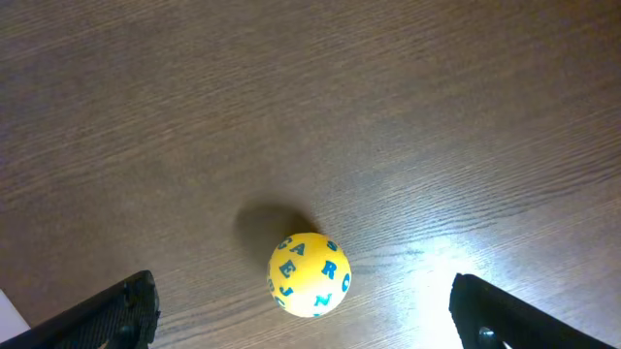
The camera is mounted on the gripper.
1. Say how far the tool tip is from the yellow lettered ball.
Roughly 137 mm.
